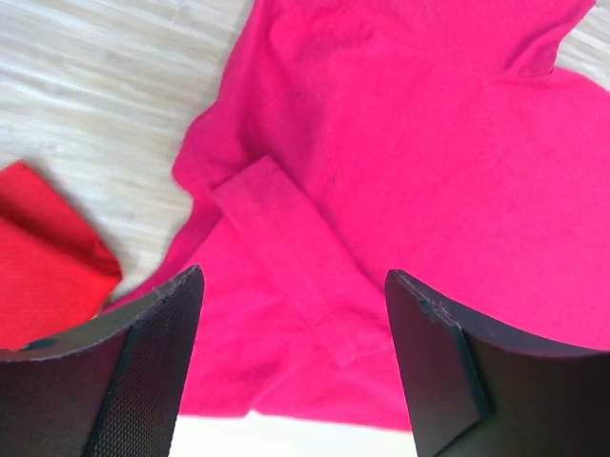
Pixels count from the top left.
> How far are the pincers' tips from the pink garment @ <379, 135>? A rough figure will do.
6 inches
> For the cloth @ <60, 275>, what's the left/right correction for the gripper? A rough figure will do.
5 inches left
> The cloth @ <60, 275>: still ahead of the fingertips after they advance 0.8 inches in the direction they face?
Yep
